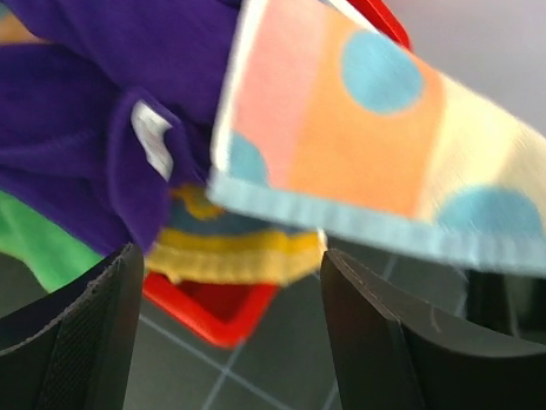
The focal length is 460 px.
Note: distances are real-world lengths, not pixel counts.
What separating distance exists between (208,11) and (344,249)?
0.900 ft

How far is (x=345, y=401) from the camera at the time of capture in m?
0.125

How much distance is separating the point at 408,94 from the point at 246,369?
25.0 cm

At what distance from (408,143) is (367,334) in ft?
0.406

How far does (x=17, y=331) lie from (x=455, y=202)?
0.180m

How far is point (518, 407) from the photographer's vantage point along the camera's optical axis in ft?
0.176

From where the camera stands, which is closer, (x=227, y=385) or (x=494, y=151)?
(x=494, y=151)

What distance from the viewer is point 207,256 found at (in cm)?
25.4

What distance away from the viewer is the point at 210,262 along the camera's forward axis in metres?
0.253

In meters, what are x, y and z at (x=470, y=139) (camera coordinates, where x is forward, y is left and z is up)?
(0.206, -0.085, 0.028)

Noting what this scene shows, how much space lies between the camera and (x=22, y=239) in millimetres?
221

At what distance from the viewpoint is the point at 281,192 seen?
0.210m

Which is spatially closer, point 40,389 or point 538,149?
point 40,389

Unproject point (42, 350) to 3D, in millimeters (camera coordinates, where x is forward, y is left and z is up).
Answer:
(73, 38, -24)

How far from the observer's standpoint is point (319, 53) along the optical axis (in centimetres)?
20.4

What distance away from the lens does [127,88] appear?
0.692 ft

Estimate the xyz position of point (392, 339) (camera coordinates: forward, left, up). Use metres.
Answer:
(0.086, -0.022, -0.025)

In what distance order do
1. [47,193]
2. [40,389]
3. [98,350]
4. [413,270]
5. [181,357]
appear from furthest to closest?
1. [413,270]
2. [181,357]
3. [47,193]
4. [98,350]
5. [40,389]

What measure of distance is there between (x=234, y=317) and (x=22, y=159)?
5.87 inches

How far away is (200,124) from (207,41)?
4.0 cm

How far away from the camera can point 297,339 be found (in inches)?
15.40

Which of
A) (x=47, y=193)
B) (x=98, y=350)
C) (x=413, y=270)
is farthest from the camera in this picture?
(x=413, y=270)

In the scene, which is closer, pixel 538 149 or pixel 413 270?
pixel 538 149
